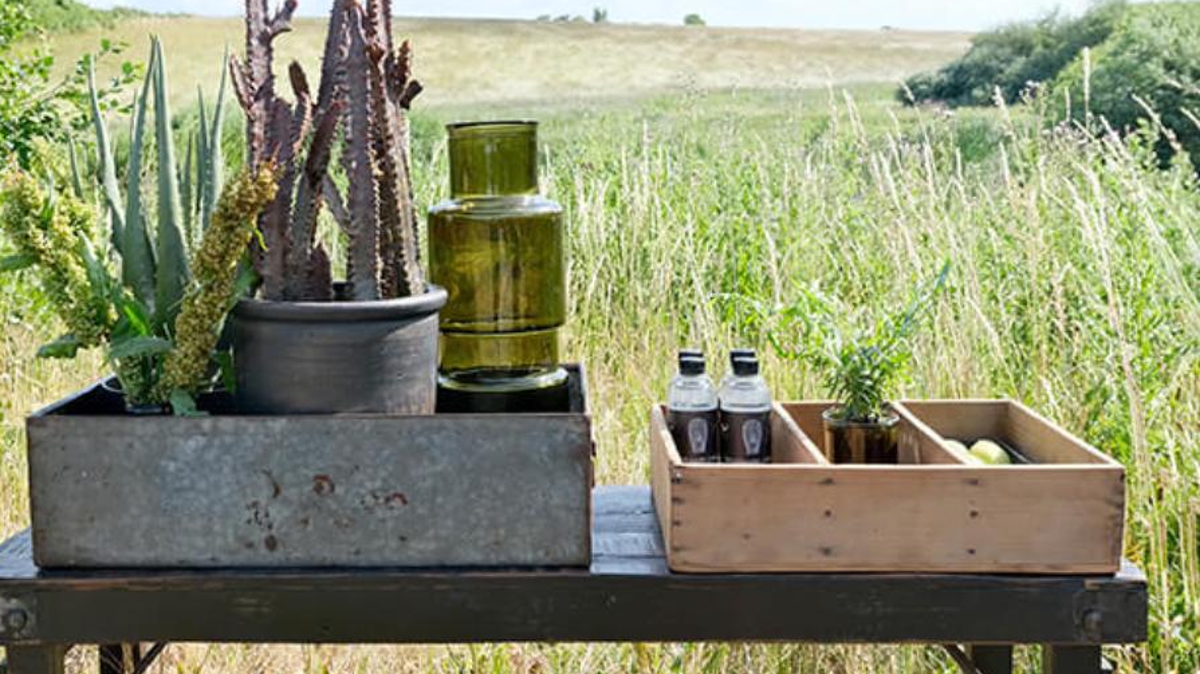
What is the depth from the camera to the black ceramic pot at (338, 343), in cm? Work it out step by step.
Edge pixels: (231, 347), (439, 347)
True size parallel to the image plane ≈ 23.6 cm
Size in the image = 439 - 231 = 208 px
Focal length ≈ 1380 px
Depth = focal length × true size / size in the image = 1380 × 23.6 / 208 = 156.6 cm
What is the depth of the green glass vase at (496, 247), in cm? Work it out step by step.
Edge pixels: (498, 120), (496, 409)
True size parallel to the image plane ≈ 36.5 cm
Size in the image = √((498 - 496)² + (409 - 120)²) = 289 px
Depth = focal length × true size / size in the image = 1380 × 36.5 / 289 = 174.3 cm
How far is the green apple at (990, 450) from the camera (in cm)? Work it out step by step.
Edge pixels: (973, 442), (1009, 464)
True size parallel to the image plane ≈ 5.6 cm
Size in the image = √((1009 - 973)² + (464 - 442)²) = 42 px
Depth = focal length × true size / size in the image = 1380 × 5.6 / 42 = 184.0 cm
